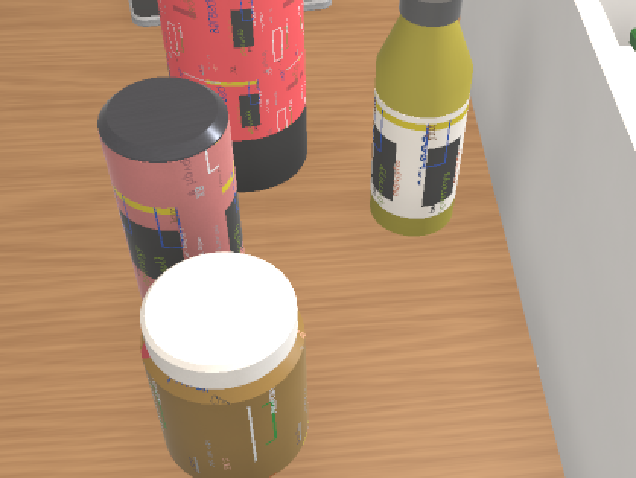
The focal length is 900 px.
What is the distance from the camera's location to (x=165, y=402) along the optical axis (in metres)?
0.369

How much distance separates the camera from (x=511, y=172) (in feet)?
1.621

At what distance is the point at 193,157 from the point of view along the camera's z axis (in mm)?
371

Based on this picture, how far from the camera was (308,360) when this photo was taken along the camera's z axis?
1.503 feet

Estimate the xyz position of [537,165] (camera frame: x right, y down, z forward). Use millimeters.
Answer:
(109, -37, 440)

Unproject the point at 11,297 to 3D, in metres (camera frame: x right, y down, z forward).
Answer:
(-0.159, 0.031, 0.489)

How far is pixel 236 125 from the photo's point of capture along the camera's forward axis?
1.655 feet

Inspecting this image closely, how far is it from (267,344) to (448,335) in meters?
0.148

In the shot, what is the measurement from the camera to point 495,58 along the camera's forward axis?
0.526 m

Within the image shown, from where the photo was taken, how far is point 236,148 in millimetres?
517

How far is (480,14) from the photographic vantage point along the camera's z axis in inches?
22.21

